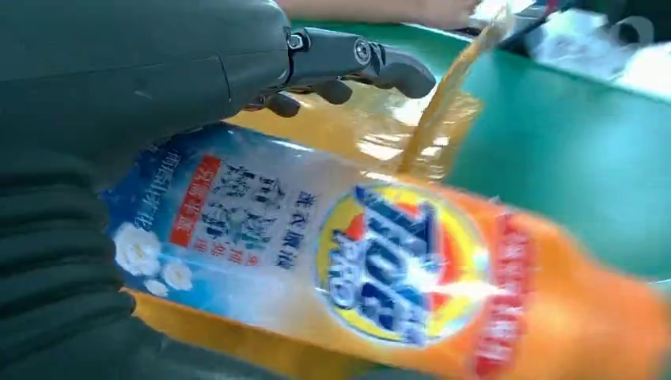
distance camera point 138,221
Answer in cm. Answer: 13.5 centimeters.
